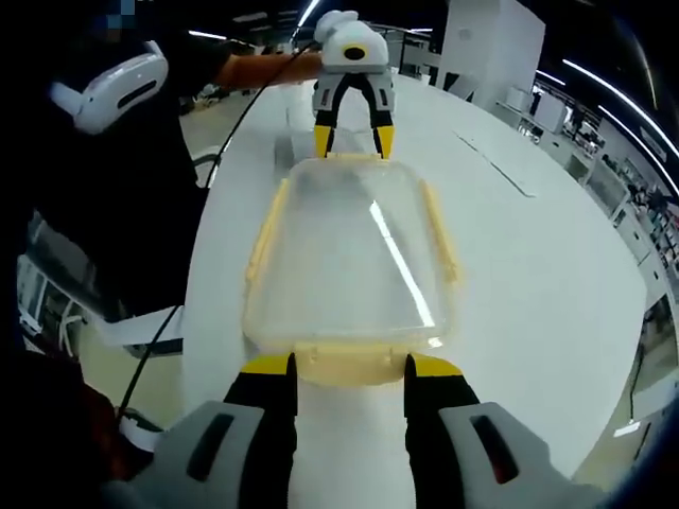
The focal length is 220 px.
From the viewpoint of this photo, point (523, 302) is 20.5 centimetres away.
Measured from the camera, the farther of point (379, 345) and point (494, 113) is point (494, 113).
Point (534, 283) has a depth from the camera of 22.1 centimetres.
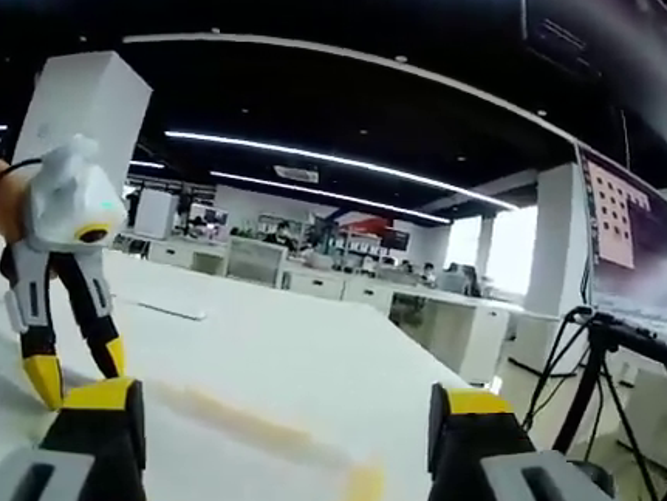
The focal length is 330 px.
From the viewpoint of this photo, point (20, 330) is 14.2 centimetres away.
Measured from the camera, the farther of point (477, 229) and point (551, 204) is point (477, 229).
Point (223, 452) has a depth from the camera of 19.8 centimetres.
